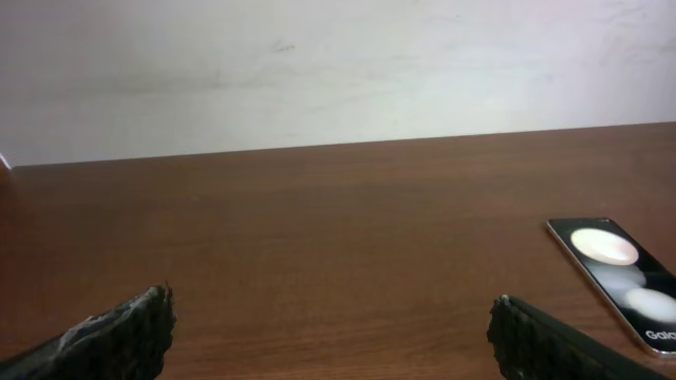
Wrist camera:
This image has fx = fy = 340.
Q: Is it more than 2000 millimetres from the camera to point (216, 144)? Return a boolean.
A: false
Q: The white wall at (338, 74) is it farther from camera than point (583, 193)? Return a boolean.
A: true
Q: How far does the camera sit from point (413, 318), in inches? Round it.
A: 12 inches
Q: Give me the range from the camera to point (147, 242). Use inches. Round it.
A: 16 inches
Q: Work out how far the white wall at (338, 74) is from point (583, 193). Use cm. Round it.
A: 39 centimetres
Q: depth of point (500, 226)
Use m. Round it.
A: 0.40 metres
